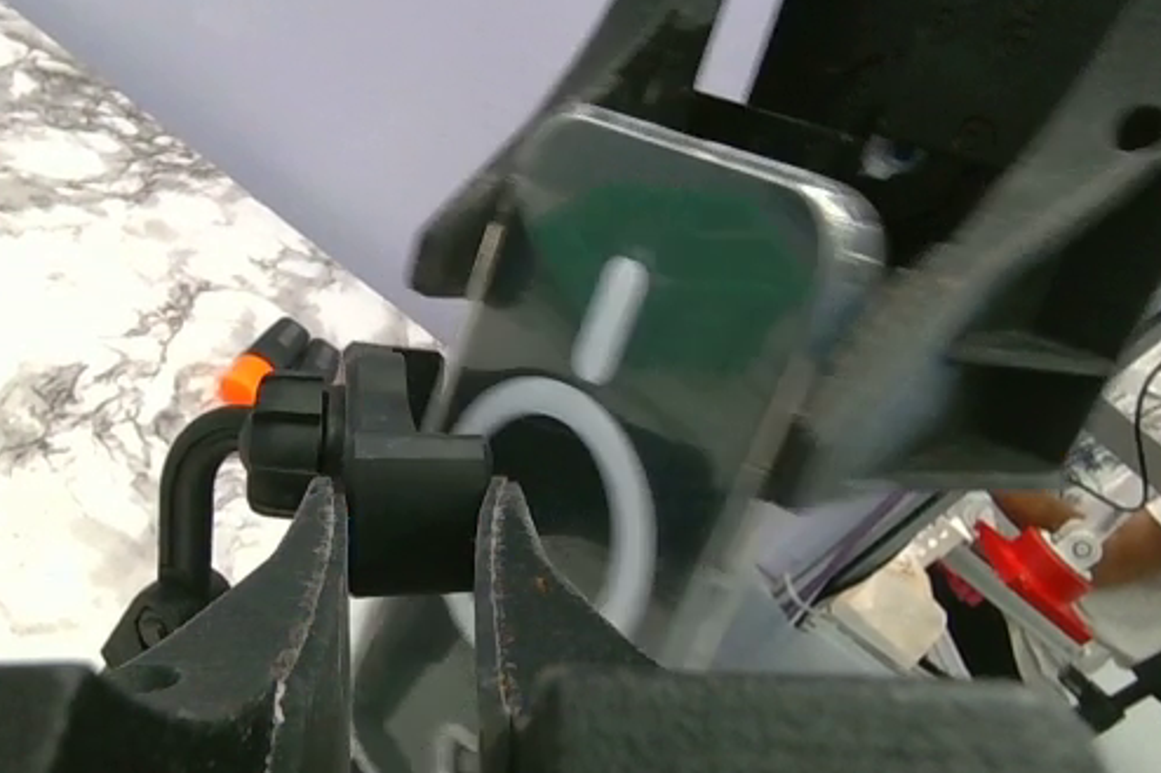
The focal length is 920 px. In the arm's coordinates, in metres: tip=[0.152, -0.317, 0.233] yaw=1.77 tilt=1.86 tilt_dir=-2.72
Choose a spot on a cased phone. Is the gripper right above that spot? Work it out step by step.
Cased phone: at (670, 276)
Going straight down, the gripper lands at: (424, 504)
Error right in the picture ≈ 0.014 m
Error up in the picture ≈ 0.020 m
Picture right, in the arm's axes = (cos(yaw), sin(yaw)) = (cos(1.77), sin(1.77)) = (-0.198, 0.980)
Picture up, in the arm's axes = (-sin(yaw), cos(yaw)) = (-0.980, -0.198)
Move = error right * picture right + error up * picture up = 0.014 * (-0.198, 0.980) + 0.020 * (-0.980, -0.198) = (-0.022, 0.010) m
Goal = tip + move = (0.152, -0.317) + (-0.022, 0.010) = (0.130, -0.307) m
Distance to move = sqrt((-0.022)^2 + 0.010^2) = 0.024 m
Lined up (within 0.02 m)? 0.024 >= 0.02, so no
